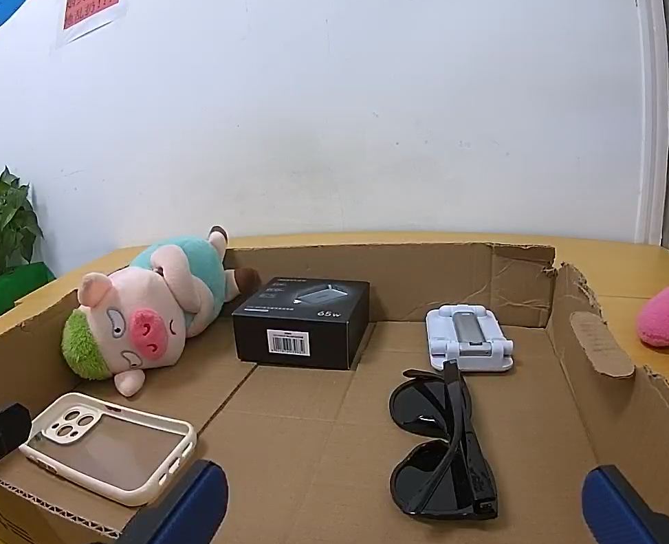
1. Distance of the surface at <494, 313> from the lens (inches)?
15.3 inches.
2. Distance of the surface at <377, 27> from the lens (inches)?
31.3 inches.
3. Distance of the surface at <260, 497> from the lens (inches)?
7.9 inches.
